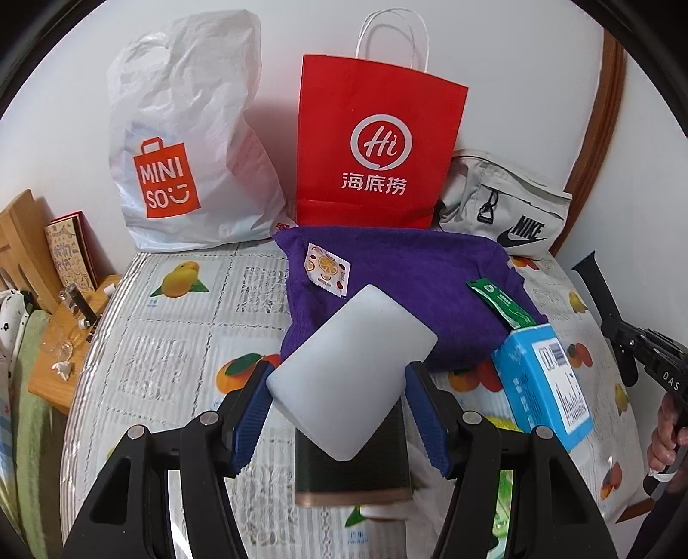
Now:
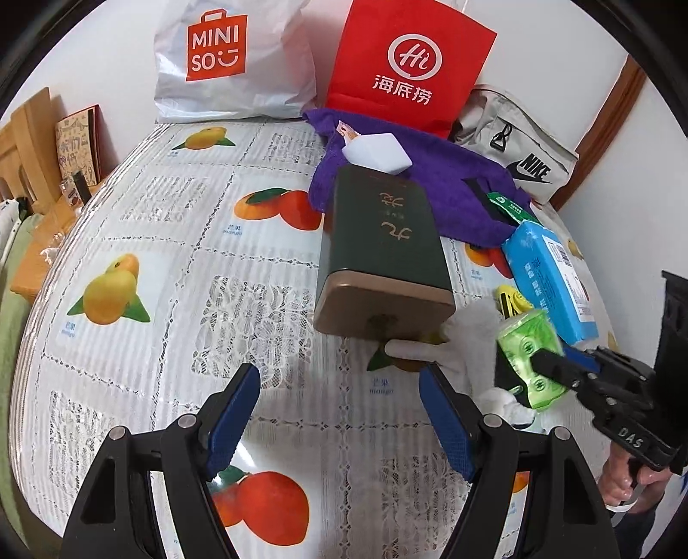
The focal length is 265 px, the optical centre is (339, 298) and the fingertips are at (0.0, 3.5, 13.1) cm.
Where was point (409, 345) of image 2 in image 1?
[380, 507]
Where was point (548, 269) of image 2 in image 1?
[535, 386]
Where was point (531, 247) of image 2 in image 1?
[519, 362]
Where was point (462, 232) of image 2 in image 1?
[447, 354]
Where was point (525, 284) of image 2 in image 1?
[514, 398]
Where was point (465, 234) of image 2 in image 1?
[451, 355]
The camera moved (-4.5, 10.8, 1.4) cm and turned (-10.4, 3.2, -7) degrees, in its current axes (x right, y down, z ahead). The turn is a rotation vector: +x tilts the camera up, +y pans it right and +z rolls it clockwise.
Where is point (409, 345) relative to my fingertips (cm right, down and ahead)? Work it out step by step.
Match in image 1: (380, 507)
Lens distortion: too large to triangulate
Depth by eye ≈ 18.1 cm
Right of the camera = (x - centre x) · depth / focal length = (409 - 339) · 18.1 / 265 = 4.8 cm
Down from the camera = (y - centre y) · depth / focal length = (345 - 298) · 18.1 / 265 = 3.2 cm
Offset = (right, down, depth) - fingertips = (4.8, 3.2, 18.1) - (0.0, 3.5, 13.1) = (4.8, -0.3, 5.0) cm
Would the fingertips close on that exact spot? no
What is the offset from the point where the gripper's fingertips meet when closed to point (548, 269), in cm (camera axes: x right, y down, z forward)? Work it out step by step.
Match in image 1: (535, 386)
Lens distortion: too large to triangulate
Depth by eye ≈ 22.2 cm
Right of the camera ≈ 22.8 cm
Down from the camera ≈ -3.2 cm
Offset = (right, down, depth) - fingertips = (22.8, -3.2, 22.2) - (0.0, 3.5, 13.1) = (22.8, -6.7, 9.1) cm
Would the fingertips close on that exact spot? no
